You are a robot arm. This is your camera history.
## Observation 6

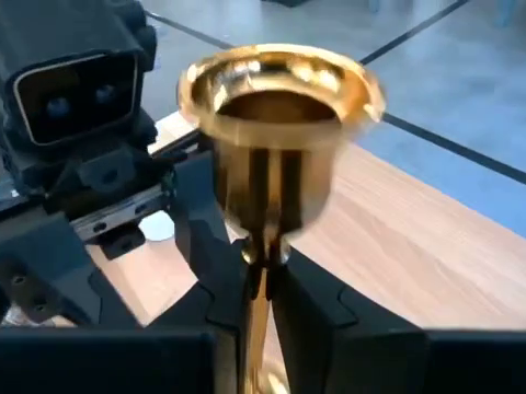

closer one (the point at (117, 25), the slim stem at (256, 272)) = The slim stem at (256, 272).
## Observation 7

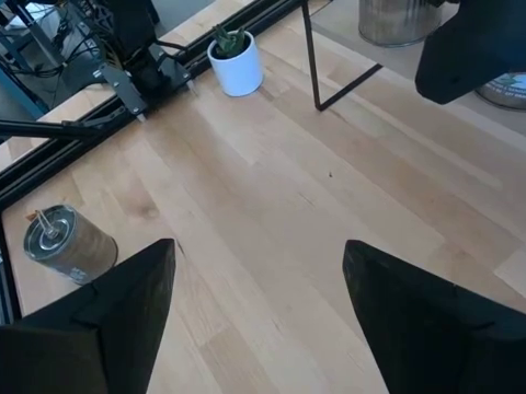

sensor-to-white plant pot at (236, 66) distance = 0.541 m.
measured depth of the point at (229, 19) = 0.693 m.
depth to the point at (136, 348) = 0.073 m.
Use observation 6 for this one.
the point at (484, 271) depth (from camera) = 0.338 m.
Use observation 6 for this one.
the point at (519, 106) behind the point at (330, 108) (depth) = 1.959 m.
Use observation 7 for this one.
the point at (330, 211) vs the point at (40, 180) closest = The point at (330, 211).
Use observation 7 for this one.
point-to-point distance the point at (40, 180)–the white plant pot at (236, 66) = 0.394 m.
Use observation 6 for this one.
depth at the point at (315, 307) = 0.069 m.
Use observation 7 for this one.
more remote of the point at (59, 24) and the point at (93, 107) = The point at (59, 24).
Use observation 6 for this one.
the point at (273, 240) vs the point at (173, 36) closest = The point at (273, 240).
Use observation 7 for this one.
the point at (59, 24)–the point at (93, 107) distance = 2.318 m.
